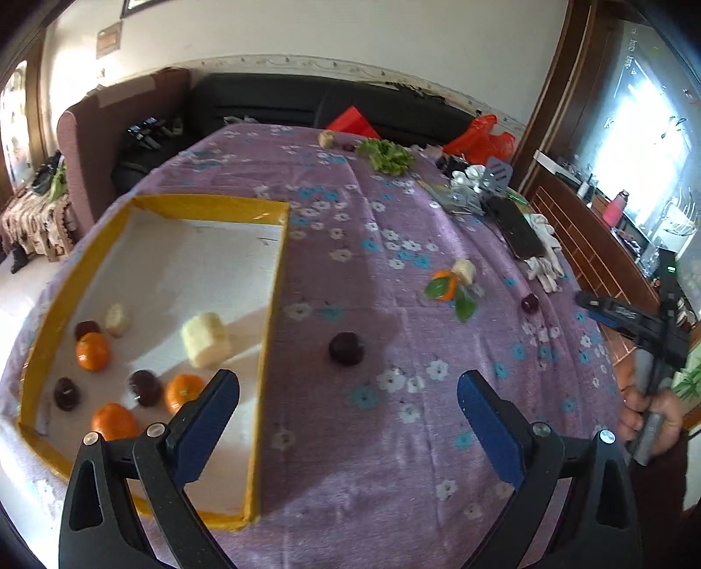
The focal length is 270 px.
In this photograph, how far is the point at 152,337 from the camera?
0.637ft

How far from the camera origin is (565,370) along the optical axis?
0.27 m

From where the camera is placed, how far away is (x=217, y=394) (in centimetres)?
8.7

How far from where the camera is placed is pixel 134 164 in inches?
32.87

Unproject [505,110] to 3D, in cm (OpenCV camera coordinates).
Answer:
(107.0, -126.2, 128.3)

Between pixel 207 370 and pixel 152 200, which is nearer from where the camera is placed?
pixel 207 370

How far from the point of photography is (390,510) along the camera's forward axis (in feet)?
0.49

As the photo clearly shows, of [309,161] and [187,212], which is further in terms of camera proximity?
[309,161]

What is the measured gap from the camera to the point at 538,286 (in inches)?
14.71

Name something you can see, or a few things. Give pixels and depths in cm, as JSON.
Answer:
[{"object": "yellow-rimmed white tray", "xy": [272, 307], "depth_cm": 20.7}, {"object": "loose dark plum", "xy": [346, 348], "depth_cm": 21.8}]

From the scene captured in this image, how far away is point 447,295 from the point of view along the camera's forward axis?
29.2cm

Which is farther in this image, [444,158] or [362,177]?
[444,158]

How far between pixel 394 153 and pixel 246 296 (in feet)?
1.51

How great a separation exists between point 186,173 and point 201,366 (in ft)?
1.22

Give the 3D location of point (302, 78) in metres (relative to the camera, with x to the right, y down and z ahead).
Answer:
(-0.256, -1.200, 1.124)

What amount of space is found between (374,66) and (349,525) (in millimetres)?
1865

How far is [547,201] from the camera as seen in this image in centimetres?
103.5

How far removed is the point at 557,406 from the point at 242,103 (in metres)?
1.74
